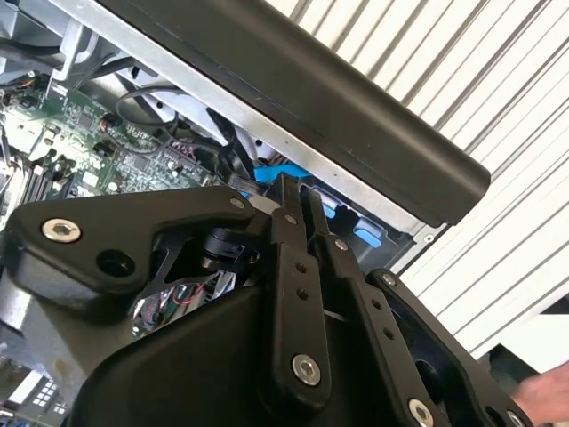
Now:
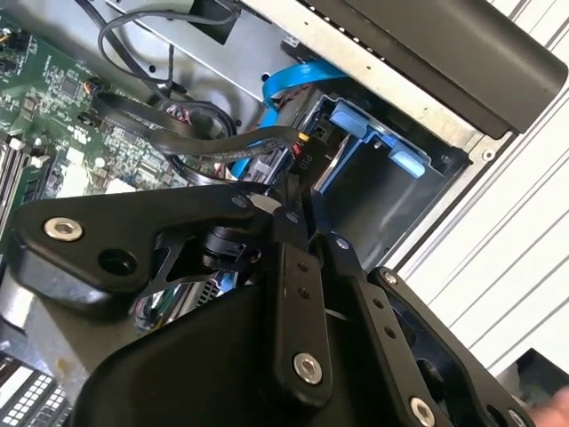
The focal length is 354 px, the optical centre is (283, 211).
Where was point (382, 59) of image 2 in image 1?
[346, 169]
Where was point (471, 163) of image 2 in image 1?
[415, 243]
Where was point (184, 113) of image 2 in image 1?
[188, 148]
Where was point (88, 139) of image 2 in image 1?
[102, 165]
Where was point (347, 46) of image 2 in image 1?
[318, 159]
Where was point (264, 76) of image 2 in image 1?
[257, 140]
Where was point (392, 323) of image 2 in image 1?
on the gripper
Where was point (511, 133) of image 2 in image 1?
[446, 224]
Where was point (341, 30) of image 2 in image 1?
[314, 148]
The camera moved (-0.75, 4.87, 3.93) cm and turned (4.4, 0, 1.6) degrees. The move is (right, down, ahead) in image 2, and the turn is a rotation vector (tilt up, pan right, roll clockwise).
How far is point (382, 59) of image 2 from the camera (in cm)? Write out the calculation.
Same point in image 1: (346, 169)
Lens distortion: small
With the camera's turn undone = (346, 169) rotated by (-4.4, 0, -1.6) degrees = (345, 195)
Parallax in y = 195 - 59 = 136 px
Pixels from centre = 195 - 211 = -16 px
Depth = (focal length · move down - pixels from centre · move ahead) / parallax = (354 · 4.87 - (-16) · 3.93) / 136 = (1723.98 - (-62.88)) / 136 = 1786.86 / 136 = 13.1 cm
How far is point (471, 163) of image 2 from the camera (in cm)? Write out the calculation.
Same point in image 1: (415, 243)
Lens distortion: small
With the camera's turn undone = (415, 243) rotated by (-4.4, 0, -1.6) degrees = (417, 267)
Parallax in y = 267 - 163 = 104 px
Pixels from centre = 267 - 211 = 56 px
Depth = (focal length · move down - pixels from centre · move ahead) / parallax = (354 · 4.87 - 56 · 3.93) / 104 = (1723.98 - 220.08) / 104 = 1503.9 / 104 = 14.5 cm
